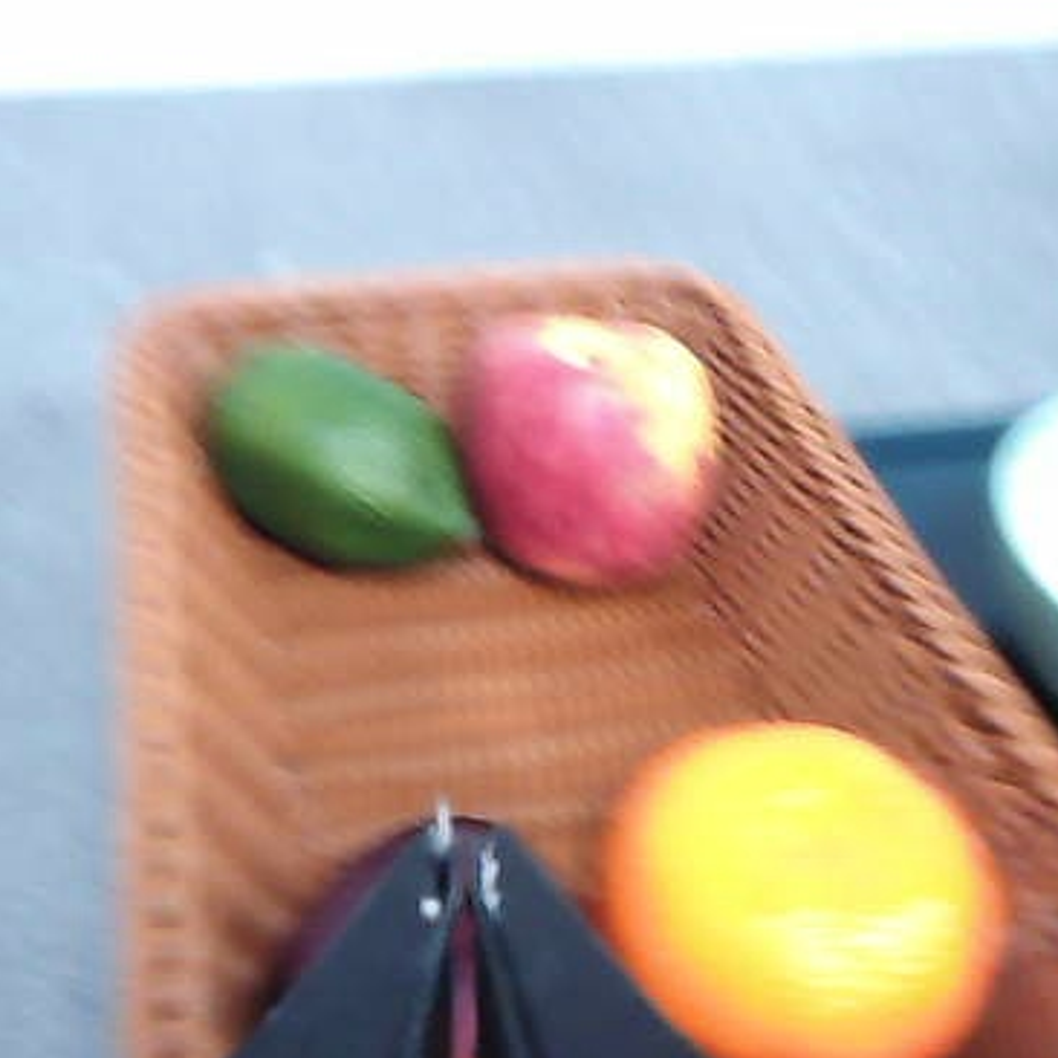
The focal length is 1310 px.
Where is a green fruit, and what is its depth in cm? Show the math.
Position in the image: (333, 458)
Endpoints: (216, 402), (474, 531)
Span in the image = sqrt((474 - 216)^2 + (531 - 402)^2) = 288 px
True span: about 8.4 cm
Depth = focal length * true span / span in the image = 1310 * 8.4 / 288 = 38.2 cm
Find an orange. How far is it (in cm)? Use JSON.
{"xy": [802, 891], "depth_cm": 24.7}
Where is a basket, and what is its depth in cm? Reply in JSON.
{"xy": [307, 700], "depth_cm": 35.6}
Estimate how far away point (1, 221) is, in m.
0.562
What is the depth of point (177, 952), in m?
0.238
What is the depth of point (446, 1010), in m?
0.103
